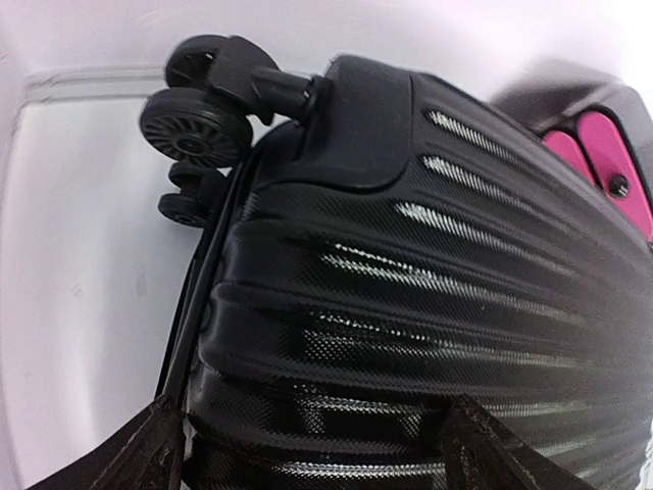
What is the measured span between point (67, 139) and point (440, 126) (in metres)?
0.341

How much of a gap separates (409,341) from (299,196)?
0.174 feet

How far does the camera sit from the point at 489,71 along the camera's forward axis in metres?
0.365

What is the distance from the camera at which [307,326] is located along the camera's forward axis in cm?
9.0

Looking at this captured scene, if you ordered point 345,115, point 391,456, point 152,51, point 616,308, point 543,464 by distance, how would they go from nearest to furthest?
point 543,464 → point 391,456 → point 345,115 → point 616,308 → point 152,51

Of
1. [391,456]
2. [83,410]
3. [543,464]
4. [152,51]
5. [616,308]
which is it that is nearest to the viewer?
[543,464]

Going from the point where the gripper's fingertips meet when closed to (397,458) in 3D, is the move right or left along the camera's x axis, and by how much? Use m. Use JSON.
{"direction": "right", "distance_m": 0.025}

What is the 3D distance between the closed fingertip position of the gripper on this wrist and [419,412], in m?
0.032

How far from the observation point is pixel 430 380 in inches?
3.82

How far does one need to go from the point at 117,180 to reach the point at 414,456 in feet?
1.039

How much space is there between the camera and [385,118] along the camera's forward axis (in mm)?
111

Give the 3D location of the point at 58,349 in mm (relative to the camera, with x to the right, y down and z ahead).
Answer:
(-231, 97, 238)

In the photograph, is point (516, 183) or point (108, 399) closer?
point (516, 183)

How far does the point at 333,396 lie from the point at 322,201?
54 mm

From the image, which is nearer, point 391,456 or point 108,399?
point 391,456

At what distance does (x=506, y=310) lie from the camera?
0.378 ft

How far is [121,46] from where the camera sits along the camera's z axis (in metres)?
0.276

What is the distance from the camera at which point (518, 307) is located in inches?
4.65

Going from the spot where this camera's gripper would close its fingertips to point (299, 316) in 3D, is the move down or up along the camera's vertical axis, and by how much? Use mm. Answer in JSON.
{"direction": "up", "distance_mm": 32}

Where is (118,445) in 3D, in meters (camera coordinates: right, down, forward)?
(-0.046, 0.048, 0.062)

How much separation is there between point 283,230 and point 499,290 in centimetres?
8.2

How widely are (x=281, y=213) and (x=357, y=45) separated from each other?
30.5 centimetres

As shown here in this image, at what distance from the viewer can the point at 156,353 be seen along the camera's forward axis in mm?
268

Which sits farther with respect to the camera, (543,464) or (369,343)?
(369,343)

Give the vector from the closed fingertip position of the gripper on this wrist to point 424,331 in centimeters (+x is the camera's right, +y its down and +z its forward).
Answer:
(3.3, -2.5, 0.7)

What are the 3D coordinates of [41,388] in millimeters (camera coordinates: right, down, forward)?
(-251, 135, 225)

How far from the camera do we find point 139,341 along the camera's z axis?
0.869 ft
